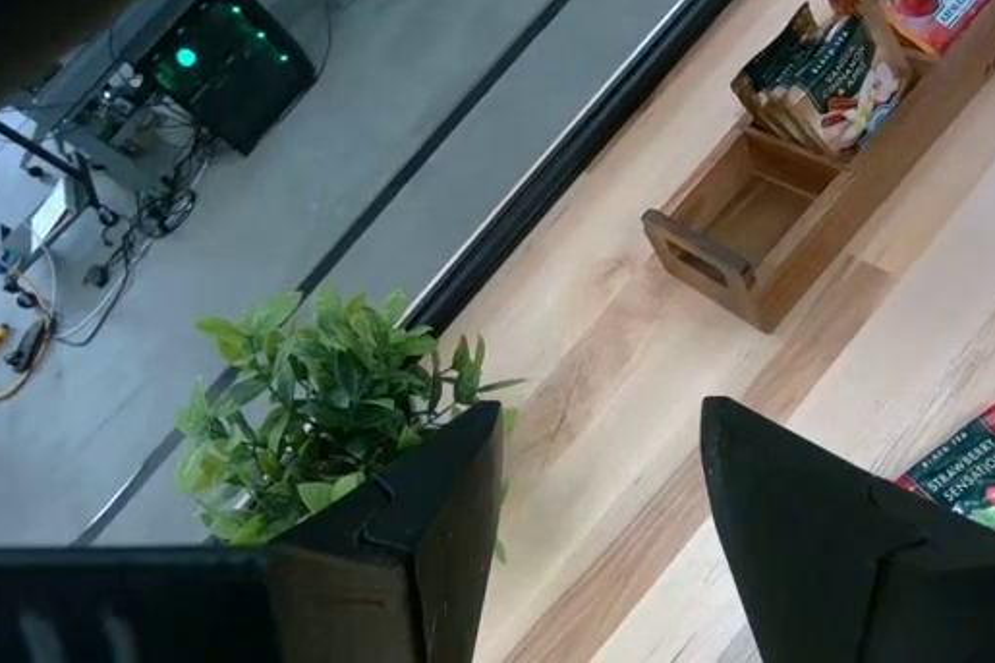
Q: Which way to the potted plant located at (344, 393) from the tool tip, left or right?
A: left
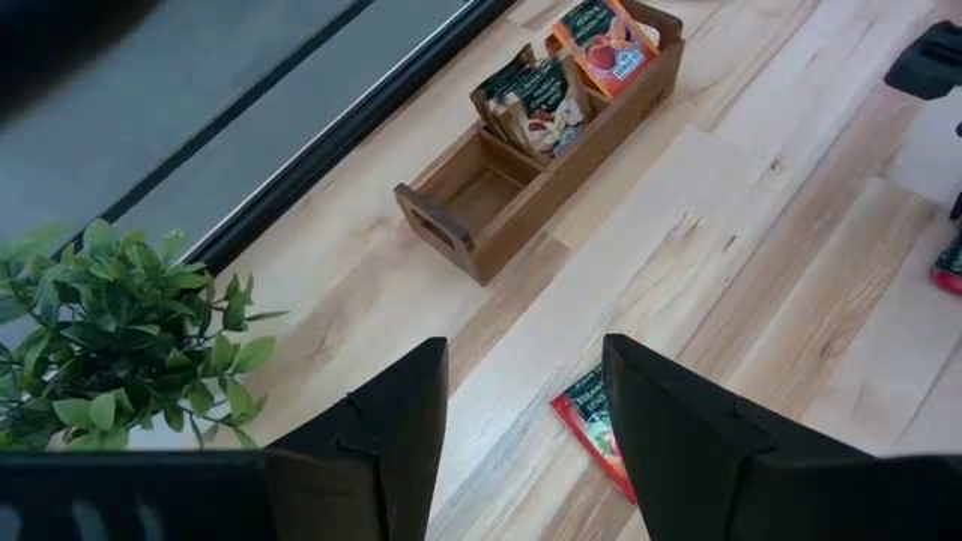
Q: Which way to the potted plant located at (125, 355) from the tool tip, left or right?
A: left
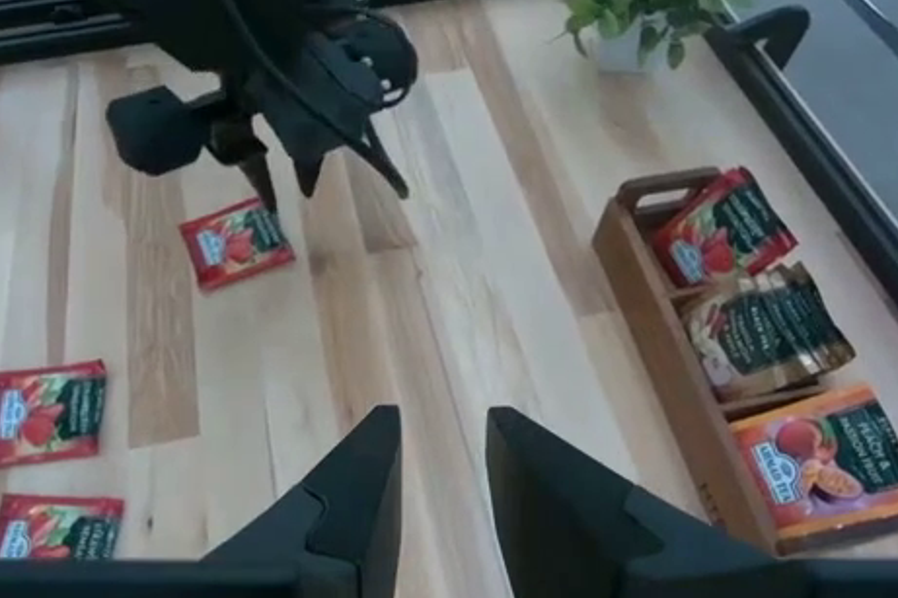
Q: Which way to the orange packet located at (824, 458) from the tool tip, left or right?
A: right
